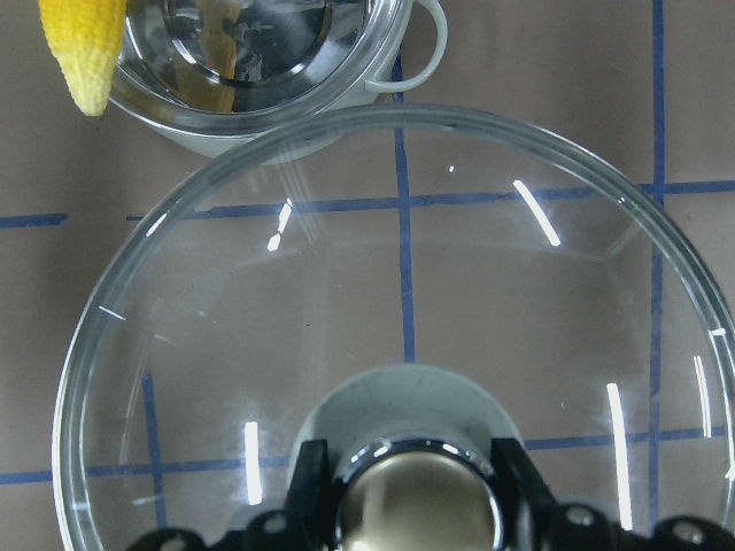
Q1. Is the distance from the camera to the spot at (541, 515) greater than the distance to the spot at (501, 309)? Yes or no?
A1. no

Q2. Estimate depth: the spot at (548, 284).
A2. 49.4 cm

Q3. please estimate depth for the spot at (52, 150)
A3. 46.5 cm

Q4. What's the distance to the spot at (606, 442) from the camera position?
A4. 51.1 cm

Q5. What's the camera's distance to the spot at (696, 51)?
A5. 47.8 cm

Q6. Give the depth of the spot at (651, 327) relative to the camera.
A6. 50.1 cm

